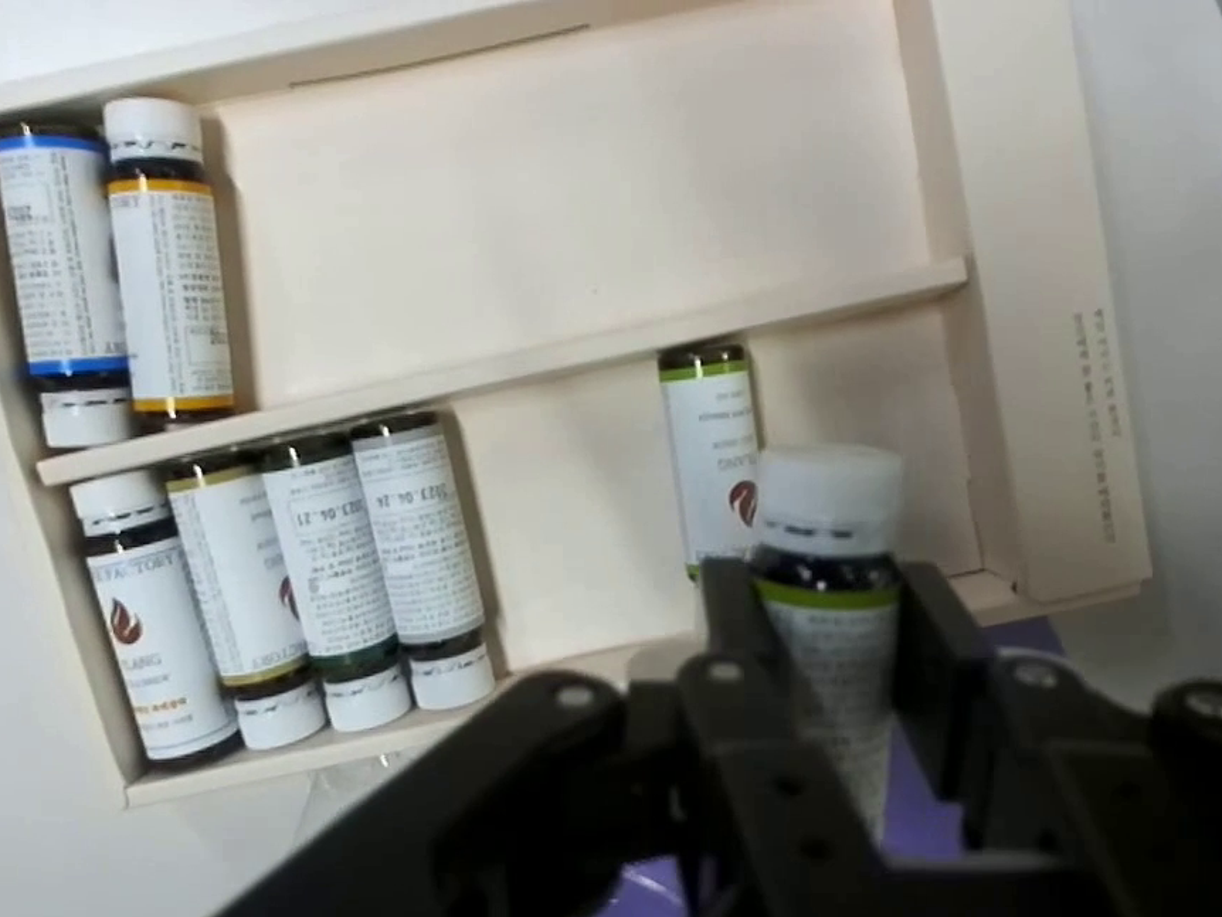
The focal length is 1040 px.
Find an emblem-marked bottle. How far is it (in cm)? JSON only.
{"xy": [47, 153], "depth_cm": 25.3}
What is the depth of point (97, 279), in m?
0.261
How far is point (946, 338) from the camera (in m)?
0.294
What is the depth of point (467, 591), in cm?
28.2
